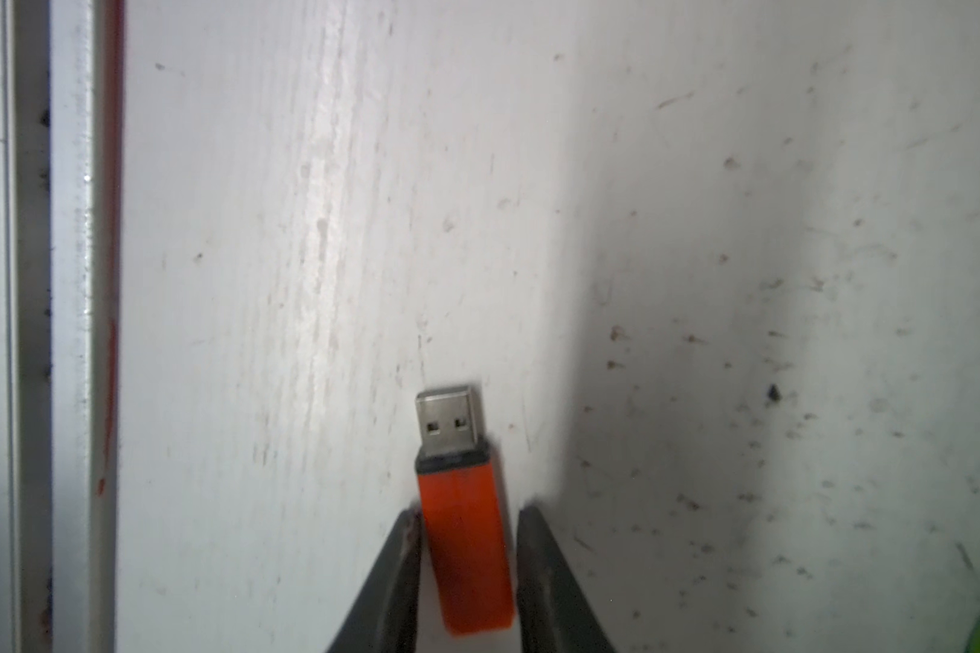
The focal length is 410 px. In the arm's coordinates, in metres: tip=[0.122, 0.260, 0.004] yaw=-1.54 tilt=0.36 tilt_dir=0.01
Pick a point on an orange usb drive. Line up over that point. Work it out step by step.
Orange usb drive: at (465, 541)
Going straight down, the gripper lands at: (470, 530)
Error right in the picture ≈ -0.002 m
Error up in the picture ≈ 0.001 m
Picture right, in the arm's axes = (cos(yaw), sin(yaw)) = (cos(-1.54), sin(-1.54)) = (0.031, -1.000)
Picture up, in the arm's axes = (-sin(yaw), cos(yaw)) = (1.000, 0.031)
Move = error right × picture right + error up × picture up = -0.002 × (0.031, -1.000) + 0.001 × (1.000, 0.031) = (0.001, 0.002) m
Target = tip + move = (0.122, 0.260) + (0.001, 0.002) = (0.123, 0.262) m
Length of the move = √(0.001² + 0.002²) = 0.002 m
Lined up already (within 0.02 m)? 0.002 < 0.02, so yes
